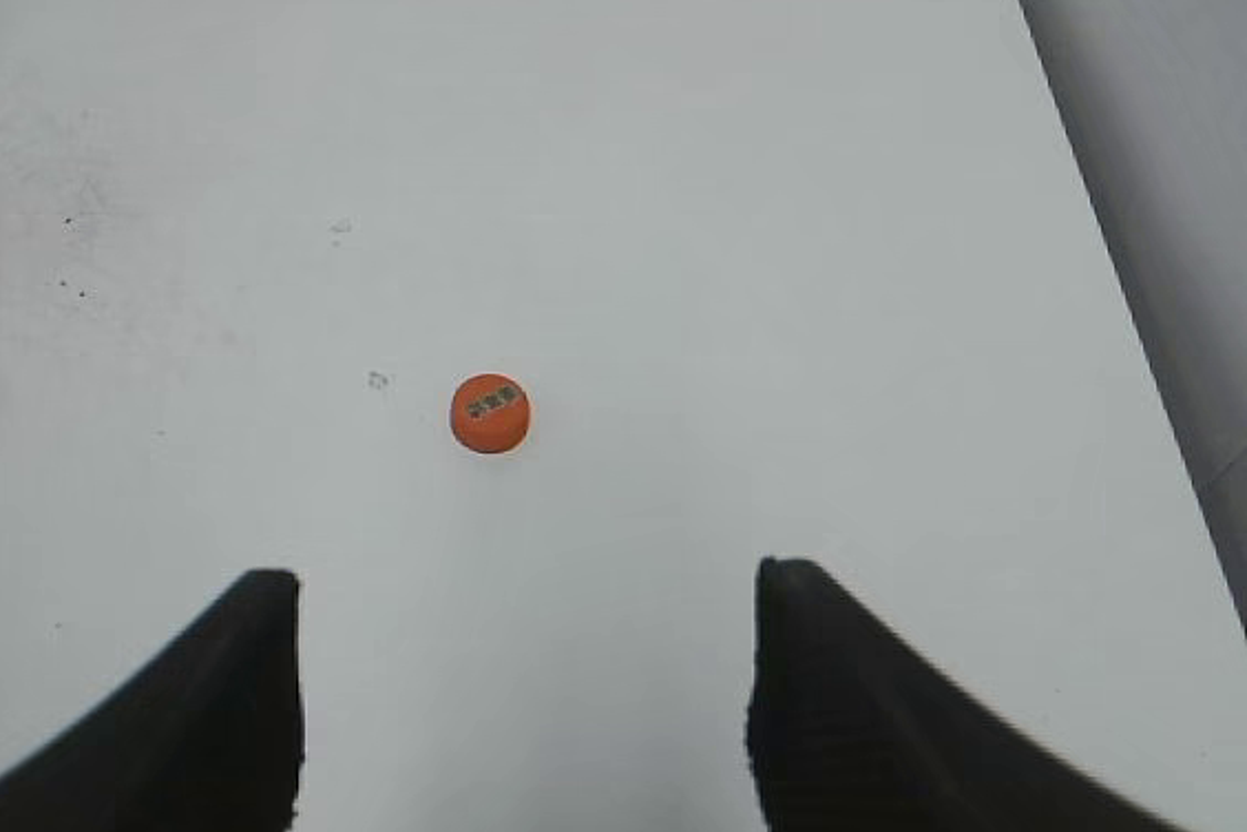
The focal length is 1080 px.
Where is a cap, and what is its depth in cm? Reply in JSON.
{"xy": [491, 410], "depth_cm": 39.5}
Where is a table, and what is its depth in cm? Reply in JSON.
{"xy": [761, 264], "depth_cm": 46.8}
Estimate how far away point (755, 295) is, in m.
0.457
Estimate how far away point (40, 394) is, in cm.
39.5
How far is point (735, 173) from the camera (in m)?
0.501
